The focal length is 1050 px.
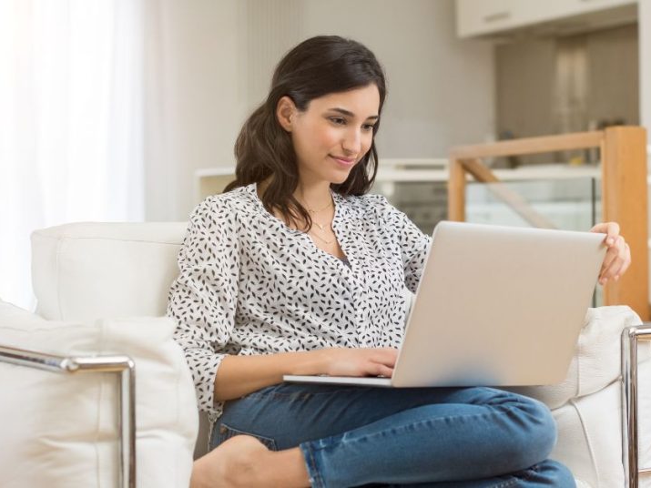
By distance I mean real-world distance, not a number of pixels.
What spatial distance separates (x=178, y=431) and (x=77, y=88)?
2.79 meters

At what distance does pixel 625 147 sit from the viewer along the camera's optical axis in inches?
116

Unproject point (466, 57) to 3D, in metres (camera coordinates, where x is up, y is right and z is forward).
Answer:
(1.18, 0.89, 6.65)

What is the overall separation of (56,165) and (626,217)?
1999 millimetres

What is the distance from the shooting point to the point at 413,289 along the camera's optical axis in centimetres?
219

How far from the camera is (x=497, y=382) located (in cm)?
167

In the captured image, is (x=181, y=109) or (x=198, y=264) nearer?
(x=198, y=264)

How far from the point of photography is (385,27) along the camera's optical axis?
6.26m

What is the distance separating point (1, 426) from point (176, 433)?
24 centimetres

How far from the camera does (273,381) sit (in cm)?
168

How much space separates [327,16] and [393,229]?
13.6 ft

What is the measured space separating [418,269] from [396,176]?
8.53ft

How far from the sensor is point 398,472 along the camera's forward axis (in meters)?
1.56

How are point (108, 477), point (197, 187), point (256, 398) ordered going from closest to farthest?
point (108, 477) < point (256, 398) < point (197, 187)

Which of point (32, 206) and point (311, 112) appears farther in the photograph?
point (32, 206)

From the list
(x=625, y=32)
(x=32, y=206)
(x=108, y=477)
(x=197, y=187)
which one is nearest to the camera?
(x=108, y=477)

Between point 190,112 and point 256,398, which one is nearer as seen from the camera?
point 256,398

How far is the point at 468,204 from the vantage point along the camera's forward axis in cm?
377

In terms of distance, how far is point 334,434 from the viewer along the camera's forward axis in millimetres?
1651

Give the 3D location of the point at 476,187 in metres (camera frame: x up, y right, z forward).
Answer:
(0.20, 0.54, 3.73)

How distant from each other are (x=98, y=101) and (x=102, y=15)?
38cm

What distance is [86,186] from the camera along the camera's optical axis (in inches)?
157

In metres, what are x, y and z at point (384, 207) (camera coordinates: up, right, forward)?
(0.08, 0.12, 2.14)
